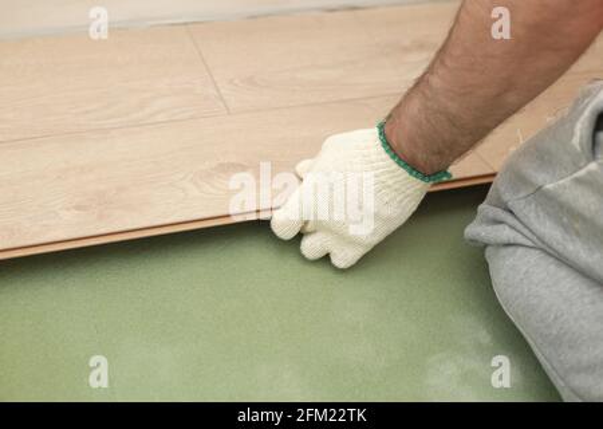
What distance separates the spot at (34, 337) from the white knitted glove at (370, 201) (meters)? Somewhere around 0.39 m.
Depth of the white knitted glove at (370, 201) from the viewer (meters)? Close to 1.22 m.
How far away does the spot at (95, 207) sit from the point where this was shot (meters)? About 1.25 m.
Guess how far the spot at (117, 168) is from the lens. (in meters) Close to 1.30 m.
